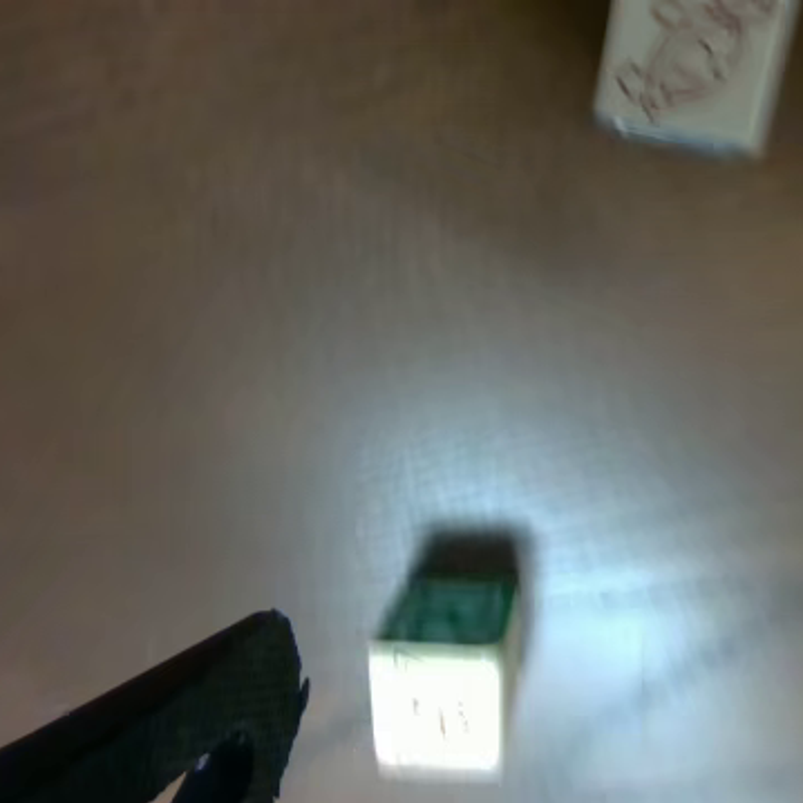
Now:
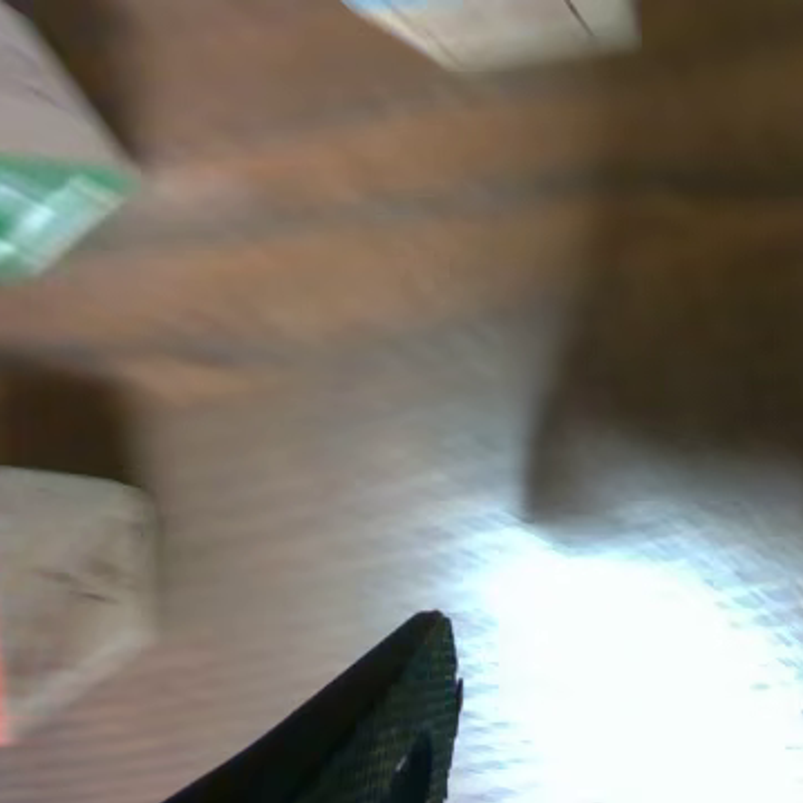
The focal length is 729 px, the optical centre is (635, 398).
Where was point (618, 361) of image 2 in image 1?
out of view
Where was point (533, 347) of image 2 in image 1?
out of view
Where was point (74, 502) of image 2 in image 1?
out of view
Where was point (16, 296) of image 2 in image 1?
out of view
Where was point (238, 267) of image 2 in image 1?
out of view
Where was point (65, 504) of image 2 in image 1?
out of view
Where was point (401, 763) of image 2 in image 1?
on the gripper
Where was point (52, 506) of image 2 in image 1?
out of view
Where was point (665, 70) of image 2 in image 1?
out of view
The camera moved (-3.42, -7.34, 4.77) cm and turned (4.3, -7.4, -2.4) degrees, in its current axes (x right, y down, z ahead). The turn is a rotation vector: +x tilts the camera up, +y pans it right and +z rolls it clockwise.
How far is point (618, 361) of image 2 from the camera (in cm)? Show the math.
Match in image 1: out of view, so can't triangulate
Depth ≈ 11.0 cm
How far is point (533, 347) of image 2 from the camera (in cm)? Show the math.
Match in image 1: out of view, so can't triangulate
Depth ≈ 11.1 cm
